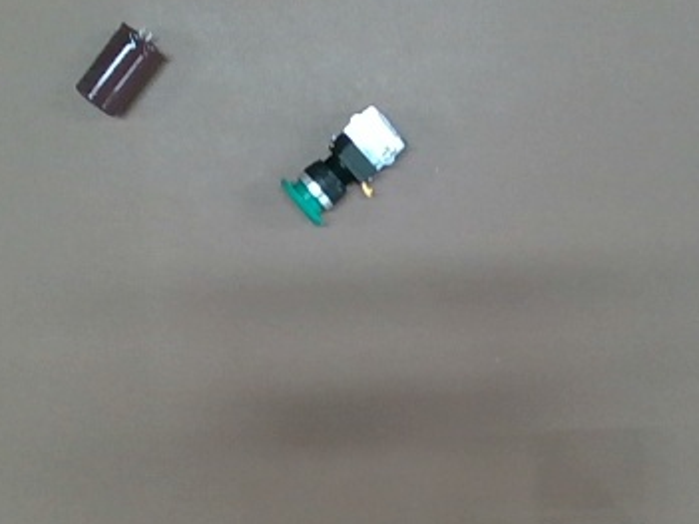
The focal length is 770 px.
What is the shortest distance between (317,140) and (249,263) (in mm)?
93

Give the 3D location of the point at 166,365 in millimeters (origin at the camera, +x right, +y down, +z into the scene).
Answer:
(-127, 72, 529)

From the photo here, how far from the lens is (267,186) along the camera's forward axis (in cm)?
51.2

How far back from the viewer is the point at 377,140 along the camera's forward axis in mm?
481

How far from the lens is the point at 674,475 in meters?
0.539

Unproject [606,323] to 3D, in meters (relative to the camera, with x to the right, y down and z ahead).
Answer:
(0.175, 0.042, 0.524)

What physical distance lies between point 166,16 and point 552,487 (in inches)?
16.20

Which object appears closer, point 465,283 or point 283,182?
point 283,182

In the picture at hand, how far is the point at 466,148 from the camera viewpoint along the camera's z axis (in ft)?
1.667

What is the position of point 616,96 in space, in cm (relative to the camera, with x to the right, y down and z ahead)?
(17.1, -10.6, 50.3)

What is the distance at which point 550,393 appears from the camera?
0.531m

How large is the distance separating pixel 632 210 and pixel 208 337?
0.297 metres

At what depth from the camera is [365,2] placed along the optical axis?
1.626 feet

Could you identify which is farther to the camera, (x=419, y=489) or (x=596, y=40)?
(x=419, y=489)

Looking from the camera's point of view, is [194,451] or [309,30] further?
[194,451]

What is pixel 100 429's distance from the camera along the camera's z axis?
0.536 meters

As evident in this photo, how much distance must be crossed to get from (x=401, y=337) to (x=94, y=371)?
214mm

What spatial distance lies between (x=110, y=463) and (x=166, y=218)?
0.181 metres

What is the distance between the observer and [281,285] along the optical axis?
52.1cm

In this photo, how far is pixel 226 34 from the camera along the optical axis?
49.8cm
